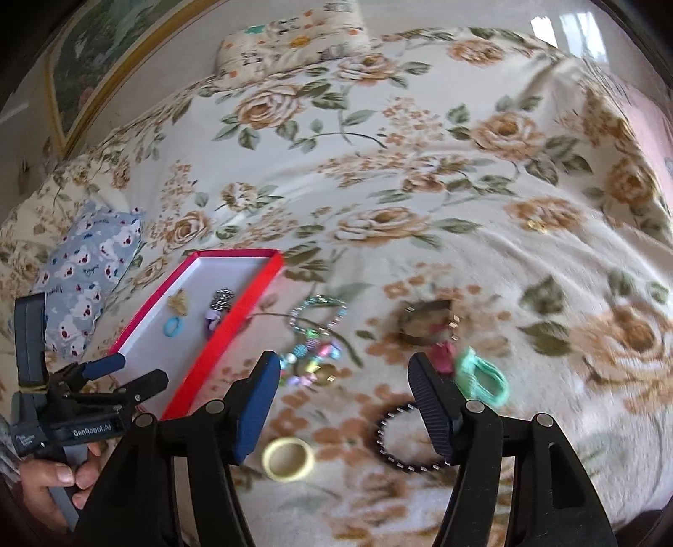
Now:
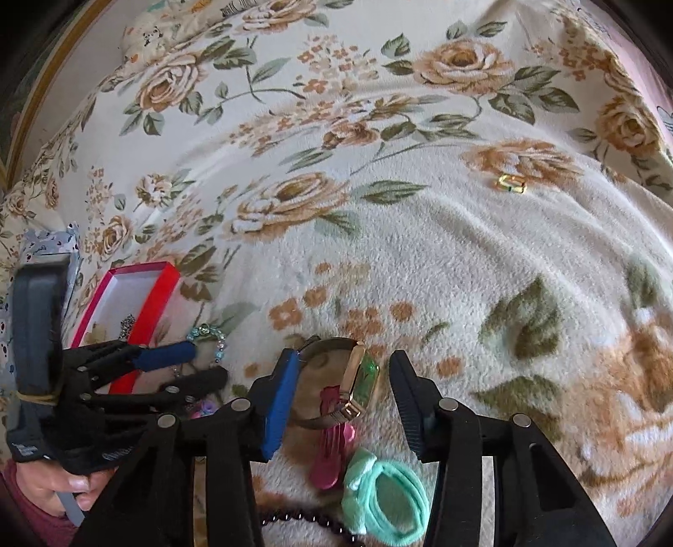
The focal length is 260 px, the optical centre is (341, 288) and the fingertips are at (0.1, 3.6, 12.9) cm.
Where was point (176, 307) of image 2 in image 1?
[282, 285]
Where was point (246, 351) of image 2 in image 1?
[367, 310]
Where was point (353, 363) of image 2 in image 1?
[450, 312]
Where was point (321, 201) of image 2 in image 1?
[411, 226]
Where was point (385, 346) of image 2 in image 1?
[466, 306]
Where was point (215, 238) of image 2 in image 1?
[318, 242]
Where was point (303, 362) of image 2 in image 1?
[412, 314]
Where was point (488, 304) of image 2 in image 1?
[522, 288]
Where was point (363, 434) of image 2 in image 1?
[459, 348]
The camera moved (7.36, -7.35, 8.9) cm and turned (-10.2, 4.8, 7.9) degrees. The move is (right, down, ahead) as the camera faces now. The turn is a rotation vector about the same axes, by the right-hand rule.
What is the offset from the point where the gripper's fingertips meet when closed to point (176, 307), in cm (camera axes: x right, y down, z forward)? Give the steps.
Same point in image 1: (282, 285)
Lens distortion: too large to triangulate
Depth by eye ≈ 25.0 cm
Right of the camera ≈ -18.7 cm
Down from the camera ≈ 2.1 cm
Offset = (right, down, depth) - fingertips = (-18.7, 2.1, 25.0) - (0.1, 3.6, 12.9) = (-18.8, -1.5, 12.1) cm
Would closing now pinch that exact spot? no
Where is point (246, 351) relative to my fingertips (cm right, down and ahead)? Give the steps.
Same point in image 1: (367, 310)
Lens distortion: small
With the camera's turn undone = (367, 310) rotated by (10.2, -4.8, -7.9) degrees = (345, 261)
Parallax in x = 345 - 246 = 99 px
Pixels from centre = 345 - 341 = 4 px
Depth = (focal length · move right - pixels from centre · move ahead) / parallax = (260 · 7.36 - 4 · 8.9) / 99 = (1913.6 - 35.6) / 99 = 1878 / 99 = 19.0 cm
Right of the camera ≈ -7.4 cm
Down from the camera ≈ 4.9 cm
Offset = (right, down, depth) - fingertips = (-7.4, 4.9, 19.0) - (0.1, 3.6, 12.9) = (-7.5, 1.3, 6.1) cm
Would closing now pinch that exact spot? no
